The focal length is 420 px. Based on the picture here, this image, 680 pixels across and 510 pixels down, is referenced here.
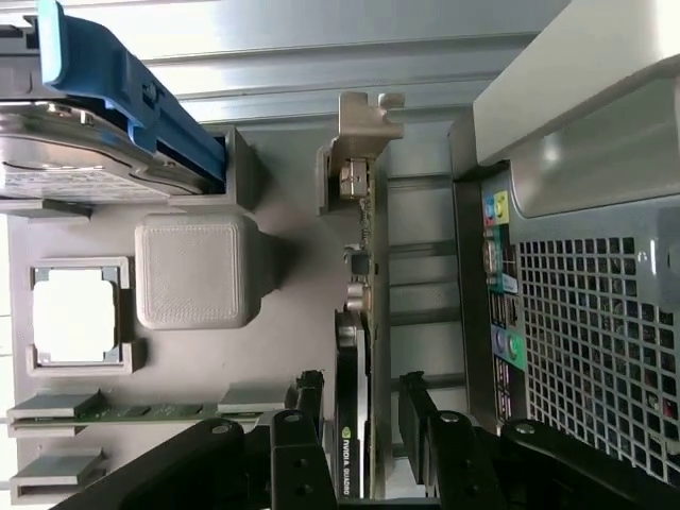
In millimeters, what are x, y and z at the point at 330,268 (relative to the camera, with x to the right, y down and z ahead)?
(-5, 5, 243)

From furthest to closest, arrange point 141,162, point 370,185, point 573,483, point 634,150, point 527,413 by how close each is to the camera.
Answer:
1. point 527,413
2. point 370,185
3. point 141,162
4. point 634,150
5. point 573,483

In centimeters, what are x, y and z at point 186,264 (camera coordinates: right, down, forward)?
(-3.7, 0.1, 10.2)

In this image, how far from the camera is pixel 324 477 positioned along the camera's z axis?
79 millimetres

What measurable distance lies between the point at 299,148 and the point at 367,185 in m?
0.093

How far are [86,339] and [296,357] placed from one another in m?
0.115

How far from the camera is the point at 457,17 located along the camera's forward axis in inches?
9.67

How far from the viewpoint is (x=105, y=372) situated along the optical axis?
22.8cm

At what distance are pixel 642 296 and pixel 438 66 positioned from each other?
0.183 metres

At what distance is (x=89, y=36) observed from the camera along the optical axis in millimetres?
87

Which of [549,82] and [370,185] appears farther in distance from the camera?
[370,185]

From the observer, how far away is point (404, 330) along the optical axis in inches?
9.79

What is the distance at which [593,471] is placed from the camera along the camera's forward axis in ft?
0.272

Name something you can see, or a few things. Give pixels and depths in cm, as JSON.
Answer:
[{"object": "square processor chip", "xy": [73, 312], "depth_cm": 22.4}, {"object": "green memory stick", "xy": [117, 409], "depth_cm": 23.3}, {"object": "hard drive", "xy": [63, 159], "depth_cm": 12.8}, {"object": "grey tray", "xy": [283, 308], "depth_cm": 24.3}, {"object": "open computer case", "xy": [573, 319], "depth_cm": 15.3}]

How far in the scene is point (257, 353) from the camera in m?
0.243

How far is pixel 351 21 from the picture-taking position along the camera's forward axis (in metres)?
0.245

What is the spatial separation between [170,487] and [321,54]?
0.235m

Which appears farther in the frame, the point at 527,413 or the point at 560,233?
the point at 527,413
